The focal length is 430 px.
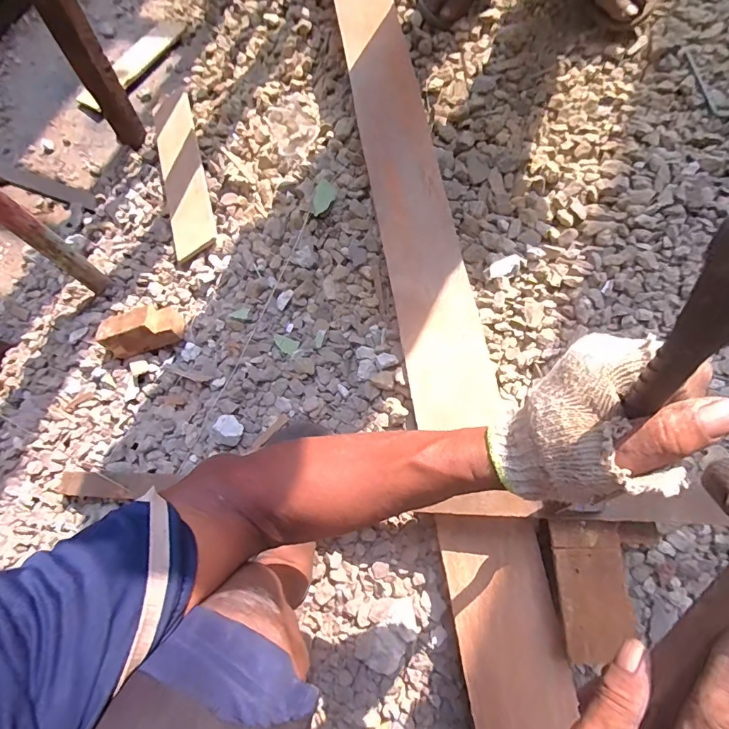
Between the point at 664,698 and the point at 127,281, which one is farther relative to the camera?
the point at 127,281

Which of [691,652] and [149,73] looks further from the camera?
[149,73]

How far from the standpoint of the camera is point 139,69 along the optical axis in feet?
4.155

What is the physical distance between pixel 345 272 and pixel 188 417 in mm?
352

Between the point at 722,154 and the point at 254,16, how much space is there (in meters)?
1.104

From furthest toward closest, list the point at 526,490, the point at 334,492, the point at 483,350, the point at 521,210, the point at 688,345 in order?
the point at 521,210 → the point at 483,350 → the point at 334,492 → the point at 526,490 → the point at 688,345

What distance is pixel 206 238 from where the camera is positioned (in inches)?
32.14

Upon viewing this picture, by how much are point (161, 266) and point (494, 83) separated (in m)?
0.710

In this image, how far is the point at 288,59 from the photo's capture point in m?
0.953

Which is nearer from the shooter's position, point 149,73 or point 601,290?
point 601,290

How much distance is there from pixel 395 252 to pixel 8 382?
79.3cm

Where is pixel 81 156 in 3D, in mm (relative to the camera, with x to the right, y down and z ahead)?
(-764, -560, 1159)

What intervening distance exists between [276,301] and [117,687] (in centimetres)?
59.9

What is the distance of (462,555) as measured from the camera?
1.720 ft

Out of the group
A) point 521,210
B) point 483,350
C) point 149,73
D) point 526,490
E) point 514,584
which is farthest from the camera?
point 149,73

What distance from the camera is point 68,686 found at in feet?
0.567

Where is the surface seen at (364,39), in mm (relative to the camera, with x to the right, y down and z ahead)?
(1, -575, 763)

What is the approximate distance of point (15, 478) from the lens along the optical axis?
0.763 m

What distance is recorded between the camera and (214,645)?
19.7 centimetres

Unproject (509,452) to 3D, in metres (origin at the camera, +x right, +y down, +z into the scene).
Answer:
(0.088, 0.053, 0.261)

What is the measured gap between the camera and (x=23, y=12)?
1328mm

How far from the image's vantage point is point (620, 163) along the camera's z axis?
2.175 ft

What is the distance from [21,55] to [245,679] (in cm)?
178.8
